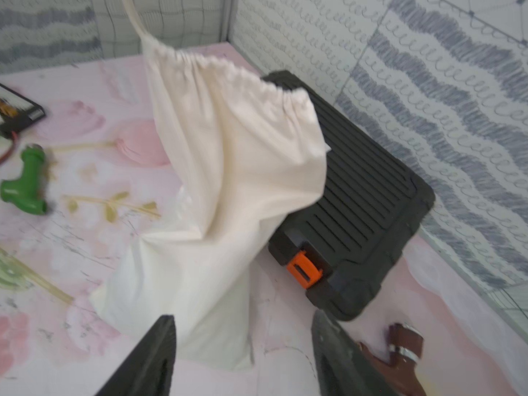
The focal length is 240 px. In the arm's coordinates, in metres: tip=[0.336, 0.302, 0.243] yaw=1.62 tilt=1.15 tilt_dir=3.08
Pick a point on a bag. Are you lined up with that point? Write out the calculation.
Bag: pixel (228, 145)
Spot straight below the gripper: (193, 372)
Error right in the picture ≈ -0.008 m, after correcting for the viewing angle (in raw pixels, the point is right of the landing spot)
Error up in the picture ≈ 0.115 m
Picture right, in the arm's axes = (cos(yaw), sin(yaw)) = (cos(1.62), sin(1.62)) = (-0.049, 0.999)
Picture up, in the arm's axes = (-sin(yaw), cos(yaw)) = (-0.999, -0.049)
Move = error right * picture right + error up * picture up = -0.008 * (-0.049, 0.999) + 0.115 * (-0.999, -0.049) = (-0.114, -0.014) m
Target = tip + move = (0.336, 0.302) + (-0.114, -0.014) = (0.222, 0.288) m
Length of the move = sqrt((-0.114)^2 + (-0.014)^2) = 0.115 m
Lined up (within 0.02 m)? 0.115 >= 0.02, so no
